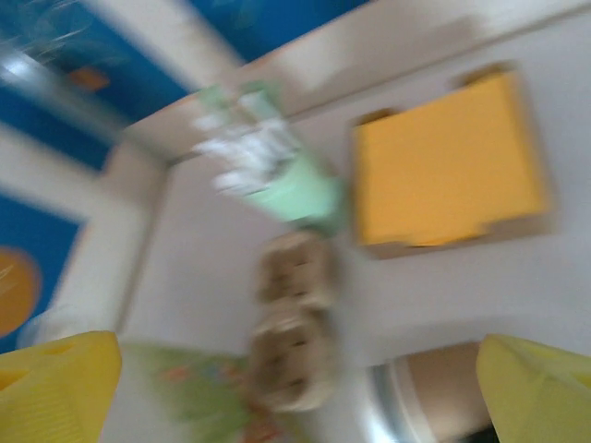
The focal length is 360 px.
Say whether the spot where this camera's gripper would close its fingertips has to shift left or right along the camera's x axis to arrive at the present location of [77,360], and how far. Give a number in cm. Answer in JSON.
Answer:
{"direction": "left", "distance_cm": 4.8}

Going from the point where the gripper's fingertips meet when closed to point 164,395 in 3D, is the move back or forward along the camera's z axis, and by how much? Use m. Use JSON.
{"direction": "forward", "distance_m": 0.248}

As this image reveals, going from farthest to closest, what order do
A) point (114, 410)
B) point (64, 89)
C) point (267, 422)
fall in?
point (64, 89) → point (267, 422) → point (114, 410)

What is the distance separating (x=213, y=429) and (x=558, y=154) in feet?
1.53

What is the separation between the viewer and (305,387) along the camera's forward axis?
1.301ft

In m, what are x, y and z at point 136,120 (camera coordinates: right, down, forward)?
(-0.377, -0.243, 0.864)

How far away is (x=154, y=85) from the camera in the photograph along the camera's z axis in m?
0.74

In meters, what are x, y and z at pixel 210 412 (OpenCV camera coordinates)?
(-0.084, 0.192, 0.363)

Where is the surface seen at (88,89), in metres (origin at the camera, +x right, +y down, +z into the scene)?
(-0.449, -0.290, 0.784)

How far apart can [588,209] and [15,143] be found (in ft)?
3.03

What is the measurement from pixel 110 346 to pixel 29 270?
0.77 metres

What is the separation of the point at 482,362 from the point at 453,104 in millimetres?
440

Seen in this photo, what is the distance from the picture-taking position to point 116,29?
62.9cm

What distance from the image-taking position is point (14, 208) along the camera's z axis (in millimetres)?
692

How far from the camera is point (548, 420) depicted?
0.07m

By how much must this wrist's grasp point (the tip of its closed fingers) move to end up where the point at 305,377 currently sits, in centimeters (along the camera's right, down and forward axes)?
(1.2, 15.2, 33.9)

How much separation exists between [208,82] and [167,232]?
1.105ft

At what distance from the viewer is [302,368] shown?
1.442ft

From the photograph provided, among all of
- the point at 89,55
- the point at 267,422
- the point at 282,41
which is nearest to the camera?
the point at 267,422

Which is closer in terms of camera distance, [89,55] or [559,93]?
[559,93]

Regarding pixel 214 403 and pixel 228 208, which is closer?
pixel 214 403

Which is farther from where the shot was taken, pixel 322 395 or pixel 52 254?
pixel 52 254

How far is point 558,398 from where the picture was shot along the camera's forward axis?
6.6 cm

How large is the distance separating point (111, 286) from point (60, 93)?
43.3 cm

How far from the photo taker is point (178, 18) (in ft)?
1.93

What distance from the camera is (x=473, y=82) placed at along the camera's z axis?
0.46m

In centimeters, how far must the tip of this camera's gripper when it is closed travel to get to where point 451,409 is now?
27.8
